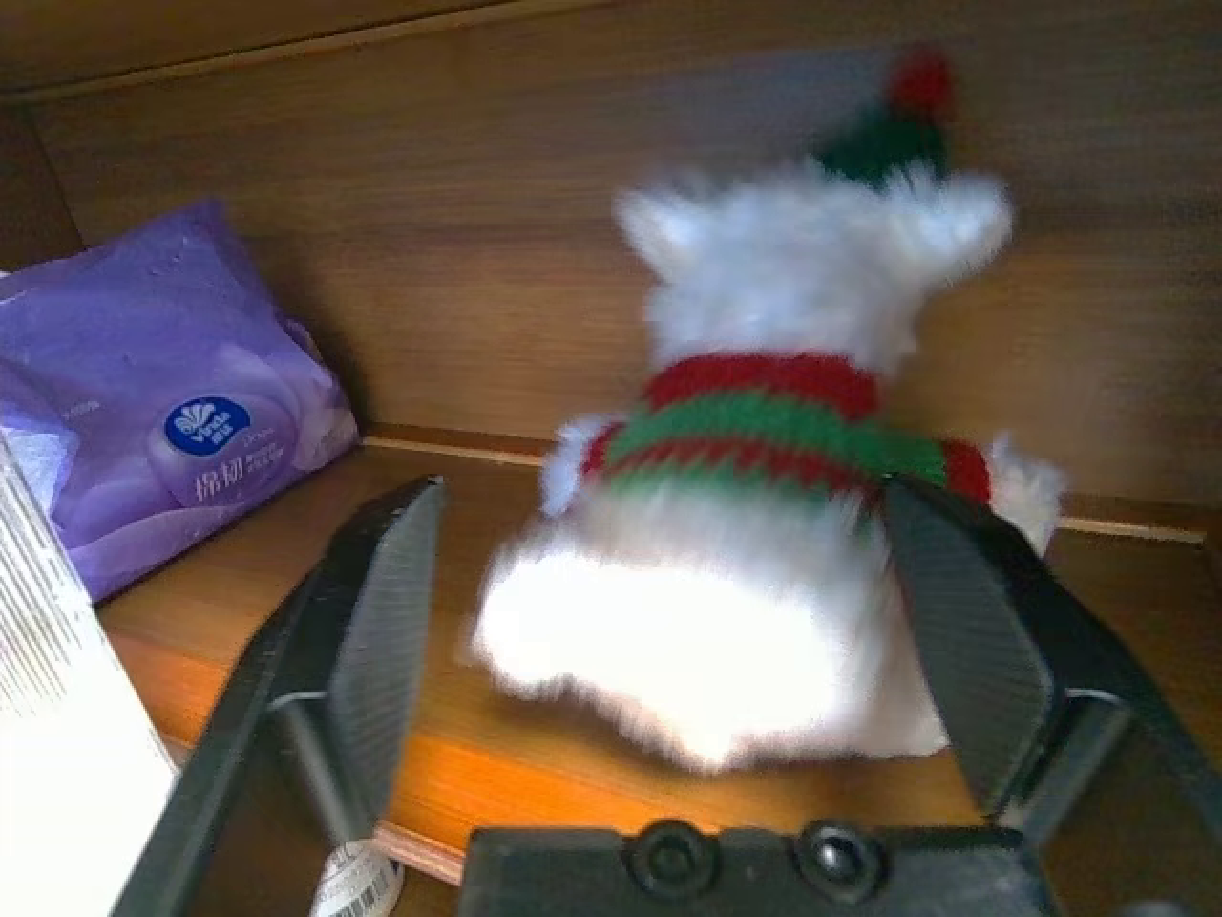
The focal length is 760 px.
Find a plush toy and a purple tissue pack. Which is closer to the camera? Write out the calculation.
Plush toy: at (764, 497), depth ≈ 12.1 cm
Purple tissue pack: at (163, 423), depth ≈ 24.9 cm
Depths: 12.1 < 24.9
Answer: plush toy
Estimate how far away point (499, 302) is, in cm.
27.6
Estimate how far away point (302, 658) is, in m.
0.074
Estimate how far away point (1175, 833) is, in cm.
6.4
